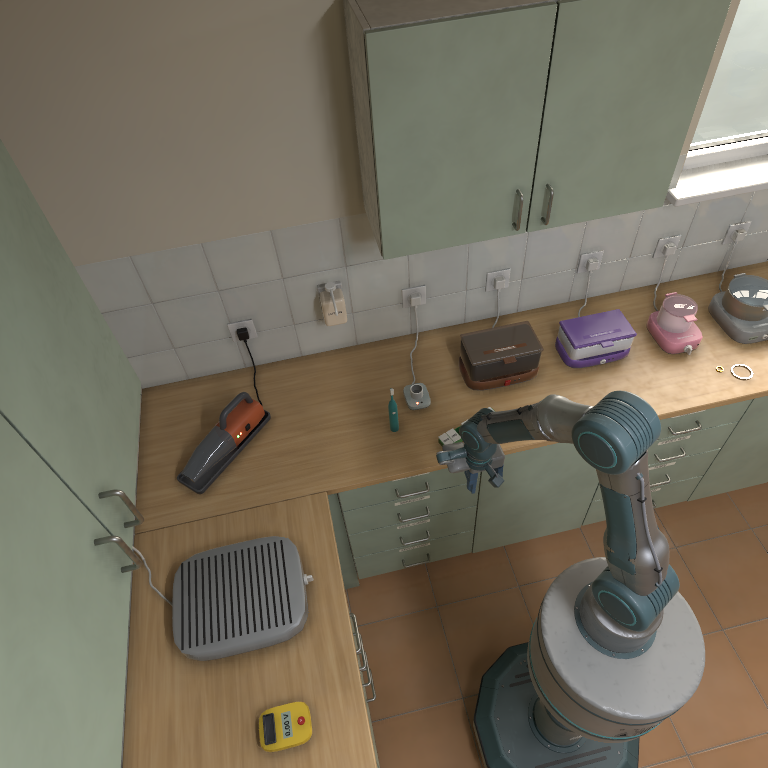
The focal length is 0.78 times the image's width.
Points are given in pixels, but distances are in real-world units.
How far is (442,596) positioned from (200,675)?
1184 millimetres

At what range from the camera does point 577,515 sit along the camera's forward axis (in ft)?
7.885

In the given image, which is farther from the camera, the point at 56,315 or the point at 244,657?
the point at 244,657

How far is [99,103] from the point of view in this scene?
1.410 meters

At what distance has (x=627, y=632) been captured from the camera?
1.212 metres

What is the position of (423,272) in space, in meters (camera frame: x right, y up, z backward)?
(0.131, 0.370, -2.009)

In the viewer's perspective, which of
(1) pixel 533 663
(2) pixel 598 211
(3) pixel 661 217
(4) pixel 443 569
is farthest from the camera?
(4) pixel 443 569

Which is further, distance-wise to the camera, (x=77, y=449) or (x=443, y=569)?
(x=443, y=569)

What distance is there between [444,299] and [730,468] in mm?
1342

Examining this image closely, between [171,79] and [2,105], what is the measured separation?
1.245 feet

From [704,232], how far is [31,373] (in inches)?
85.34

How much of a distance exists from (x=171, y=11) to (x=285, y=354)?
1105 millimetres

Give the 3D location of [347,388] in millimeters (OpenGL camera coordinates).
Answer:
(-125, -15, -2064)

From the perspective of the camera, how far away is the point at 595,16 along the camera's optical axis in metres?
1.253

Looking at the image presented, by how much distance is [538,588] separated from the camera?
8.029 ft

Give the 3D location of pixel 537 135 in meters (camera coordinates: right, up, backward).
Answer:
(0.363, 0.588, -1.430)

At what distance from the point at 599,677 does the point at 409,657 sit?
47.02 inches

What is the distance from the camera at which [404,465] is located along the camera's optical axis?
6.079 ft

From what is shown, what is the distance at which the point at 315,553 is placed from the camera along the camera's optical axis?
66.42 inches

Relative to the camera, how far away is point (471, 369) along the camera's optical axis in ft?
6.402

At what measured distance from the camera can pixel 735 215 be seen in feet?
6.977

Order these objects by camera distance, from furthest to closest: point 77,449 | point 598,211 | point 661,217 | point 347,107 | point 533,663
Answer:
point 661,217, point 598,211, point 347,107, point 533,663, point 77,449

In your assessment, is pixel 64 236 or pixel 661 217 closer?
pixel 64 236
